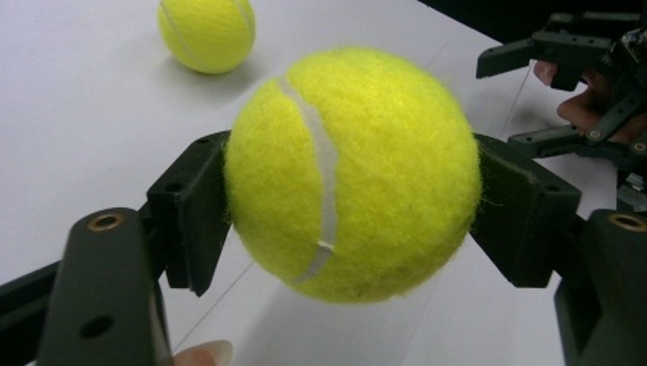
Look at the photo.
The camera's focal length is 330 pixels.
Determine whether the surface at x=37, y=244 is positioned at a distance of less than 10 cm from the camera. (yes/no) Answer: No.
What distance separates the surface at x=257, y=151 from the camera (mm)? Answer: ~81 mm.
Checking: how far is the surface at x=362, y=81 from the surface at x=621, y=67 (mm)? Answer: ~256 mm.
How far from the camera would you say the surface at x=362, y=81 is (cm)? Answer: ~7.7 cm.
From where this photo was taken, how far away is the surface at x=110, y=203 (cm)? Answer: ~18.0 cm.
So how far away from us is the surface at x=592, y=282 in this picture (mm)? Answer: ~62 mm.
